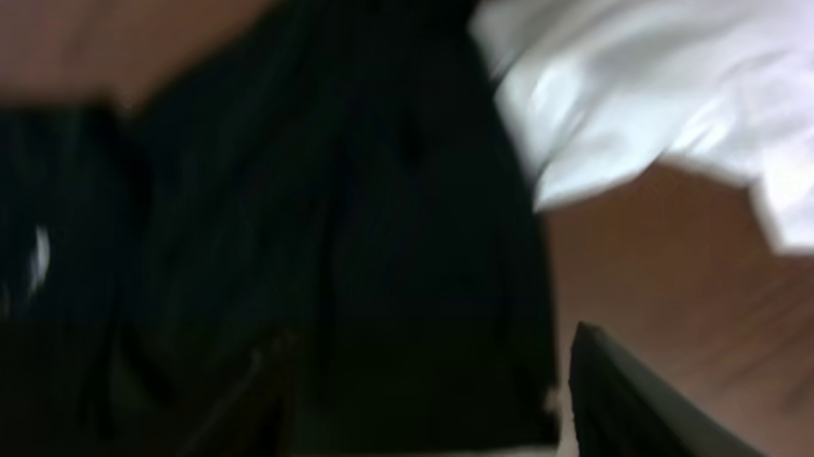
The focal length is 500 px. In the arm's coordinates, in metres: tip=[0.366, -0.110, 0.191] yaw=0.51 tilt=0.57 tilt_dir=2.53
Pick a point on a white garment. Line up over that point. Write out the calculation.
White garment: at (708, 39)
Spot straight below the gripper: (528, 264)
Error right in the image ≈ 0.095 m
Error up in the image ≈ 0.120 m
Image right, in the arm's axes = (cos(yaw), sin(yaw)) = (cos(0.51), sin(0.51)) = (0.873, 0.488)
Image up, in the arm's axes = (-sin(yaw), cos(yaw)) = (-0.488, 0.873)
Move = error right × image right + error up × image up = 0.095 × (0.873, 0.488) + 0.120 × (-0.488, 0.873) = (0.024, 0.151) m
Goal = tip + move = (0.366, -0.110) + (0.024, 0.151) = (0.390, 0.041) m
Length of the move = √(0.024² + 0.151²) = 0.153 m
Lined up before moving (within 0.02 m)? 0.153 ≥ 0.02, so no
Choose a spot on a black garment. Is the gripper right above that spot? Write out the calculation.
Black garment: at (303, 203)
Spot straight below the gripper: (528, 264)
Error right in the image ≈ -0.145 m
Error up in the image ≈ 0.035 m
Image right, in the arm's axes = (cos(yaw), sin(yaw)) = (cos(0.51), sin(0.51)) = (0.873, 0.488)
Image up, in the arm's axes = (-sin(yaw), cos(yaw)) = (-0.488, 0.873)
Move = error right × image right + error up × image up = -0.145 × (0.873, 0.488) + 0.035 × (-0.488, 0.873) = (-0.144, -0.040) m
Goal = tip + move = (0.366, -0.110) + (-0.144, -0.040) = (0.222, -0.150) m
Length of the move = √((-0.144)² + (-0.040)²) = 0.149 m
Lined up (within 0.02 m)? 0.149 ≥ 0.02, so no
